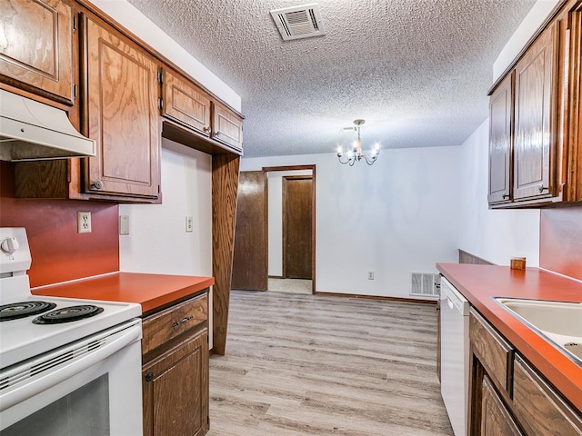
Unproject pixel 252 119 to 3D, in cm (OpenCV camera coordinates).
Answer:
(-41, -103, 336)

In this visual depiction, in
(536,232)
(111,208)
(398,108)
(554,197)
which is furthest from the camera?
(398,108)

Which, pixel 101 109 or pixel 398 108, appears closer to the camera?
pixel 101 109

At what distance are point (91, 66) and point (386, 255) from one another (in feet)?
14.1

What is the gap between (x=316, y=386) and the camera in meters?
2.38

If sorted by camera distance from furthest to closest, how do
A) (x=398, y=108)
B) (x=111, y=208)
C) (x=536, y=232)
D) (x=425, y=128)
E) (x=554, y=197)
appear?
(x=425, y=128) > (x=398, y=108) > (x=536, y=232) > (x=111, y=208) > (x=554, y=197)

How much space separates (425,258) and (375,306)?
1036 millimetres

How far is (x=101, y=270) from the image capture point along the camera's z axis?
5.74ft

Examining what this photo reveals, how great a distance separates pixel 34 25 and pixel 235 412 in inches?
87.3

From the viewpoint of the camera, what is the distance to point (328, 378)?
2.49 m

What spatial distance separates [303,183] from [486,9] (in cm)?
510

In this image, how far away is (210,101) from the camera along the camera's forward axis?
2.21 metres

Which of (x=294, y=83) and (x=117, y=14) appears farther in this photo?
(x=294, y=83)

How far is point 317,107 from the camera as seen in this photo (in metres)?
3.00

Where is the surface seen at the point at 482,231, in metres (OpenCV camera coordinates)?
(2.05, 0.14, 3.44)

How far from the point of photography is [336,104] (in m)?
2.93

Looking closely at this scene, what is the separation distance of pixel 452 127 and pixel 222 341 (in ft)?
10.9

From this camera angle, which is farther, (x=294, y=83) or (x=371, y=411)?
(x=294, y=83)

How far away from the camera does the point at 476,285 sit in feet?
5.39

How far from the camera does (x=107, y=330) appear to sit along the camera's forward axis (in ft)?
3.60

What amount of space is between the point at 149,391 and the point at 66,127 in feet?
3.56

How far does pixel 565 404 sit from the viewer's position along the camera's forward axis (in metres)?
0.75

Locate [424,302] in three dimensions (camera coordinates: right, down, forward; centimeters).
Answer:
(191, 121, 461)
